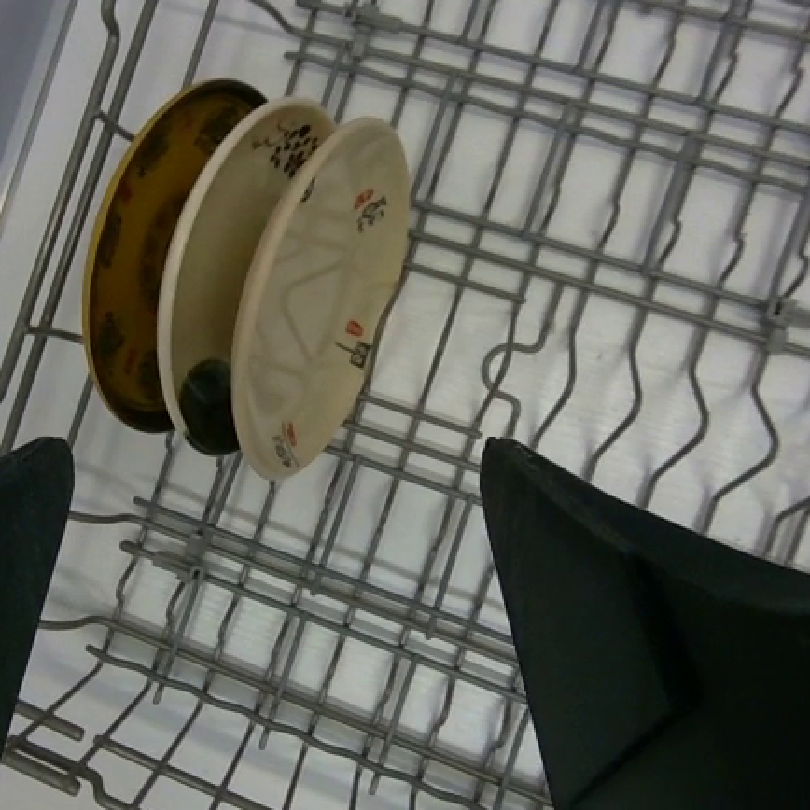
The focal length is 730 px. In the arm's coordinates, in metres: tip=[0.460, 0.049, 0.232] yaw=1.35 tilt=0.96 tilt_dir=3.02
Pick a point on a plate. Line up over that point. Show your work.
Plate: at (323, 277)
Spot straight below the gripper: (353, 435)
Error right in the image ~ -0.008 m
Error up in the image ~ 0.069 m
Image right, in the arm's axes = (cos(yaw), sin(yaw)) = (cos(1.35), sin(1.35)) = (0.219, 0.976)
Image up, in the arm's axes = (-sin(yaw), cos(yaw)) = (-0.976, 0.219)
Move = error right * image right + error up * image up = -0.008 * (0.219, 0.976) + 0.069 * (-0.976, 0.219) = (-0.069, 0.007) m
Target = tip + move = (0.460, 0.049) + (-0.069, 0.007) = (0.391, 0.056) m
Length of the move = sqrt((-0.069)**2 + 0.007**2) = 0.069 m
Lined up before the move (within 0.02 m)? 0.069 >= 0.02, so no
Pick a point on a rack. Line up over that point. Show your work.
Rack: at (642, 114)
Spot straight below the gripper: (353, 435)
Error right in the image ~ 0.141 m
Error up in the image ~ 0.153 m
Image right, in the arm's axes = (cos(yaw), sin(yaw)) = (cos(1.35), sin(1.35)) = (0.219, 0.976)
Image up, in the arm's axes = (-sin(yaw), cos(yaw)) = (-0.976, 0.219)
Move = error right * image right + error up * image up = 0.141 * (0.219, 0.976) + 0.153 * (-0.976, 0.219) = (-0.118, 0.171) m
Target = tip + move = (0.460, 0.049) + (-0.118, 0.171) = (0.342, 0.220) m
Length of the move = sqrt((-0.118)**2 + 0.171**2) = 0.208 m
Lined up before the move (within 0.02 m)? 0.208 >= 0.02, so no
